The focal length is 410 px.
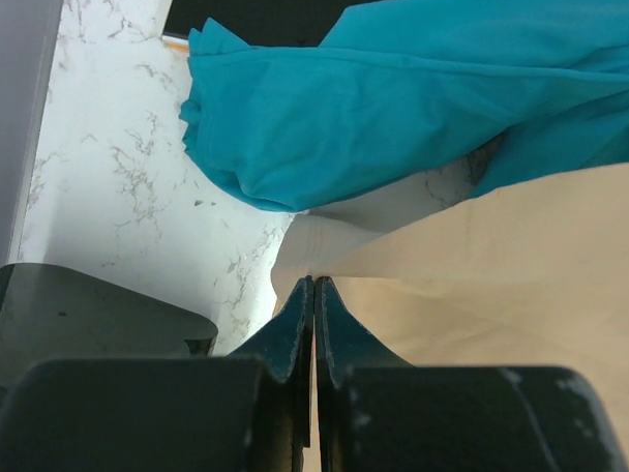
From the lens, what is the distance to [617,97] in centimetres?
27.3

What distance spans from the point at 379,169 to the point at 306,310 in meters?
0.217

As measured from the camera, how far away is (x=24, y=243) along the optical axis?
40.1cm

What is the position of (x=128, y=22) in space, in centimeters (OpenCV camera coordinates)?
(-17.3, -19.9, 37.7)

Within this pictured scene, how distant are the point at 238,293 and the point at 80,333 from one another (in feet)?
0.437

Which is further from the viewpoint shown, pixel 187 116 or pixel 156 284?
pixel 156 284

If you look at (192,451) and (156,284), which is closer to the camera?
(192,451)

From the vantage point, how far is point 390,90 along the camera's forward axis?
0.296 metres

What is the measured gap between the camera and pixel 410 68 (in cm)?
29.0

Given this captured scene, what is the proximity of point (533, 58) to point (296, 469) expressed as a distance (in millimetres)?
300

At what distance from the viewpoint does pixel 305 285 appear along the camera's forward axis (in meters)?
0.137

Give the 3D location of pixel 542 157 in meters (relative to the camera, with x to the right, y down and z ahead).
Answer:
(0.167, -0.057, 0.293)

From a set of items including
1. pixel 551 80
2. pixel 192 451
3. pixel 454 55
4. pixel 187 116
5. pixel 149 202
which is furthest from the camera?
pixel 149 202

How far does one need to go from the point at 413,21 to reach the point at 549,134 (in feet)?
0.428

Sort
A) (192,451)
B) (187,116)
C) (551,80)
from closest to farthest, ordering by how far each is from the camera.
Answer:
(192,451), (551,80), (187,116)

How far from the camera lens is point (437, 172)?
347 millimetres

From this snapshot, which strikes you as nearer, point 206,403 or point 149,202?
point 206,403

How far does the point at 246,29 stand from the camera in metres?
0.329

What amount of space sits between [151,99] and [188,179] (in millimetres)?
83

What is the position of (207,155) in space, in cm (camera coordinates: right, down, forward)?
(-8.9, -6.7, 33.8)

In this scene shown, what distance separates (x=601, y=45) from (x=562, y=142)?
0.212 ft

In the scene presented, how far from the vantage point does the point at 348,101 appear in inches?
11.74

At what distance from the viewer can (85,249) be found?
393mm
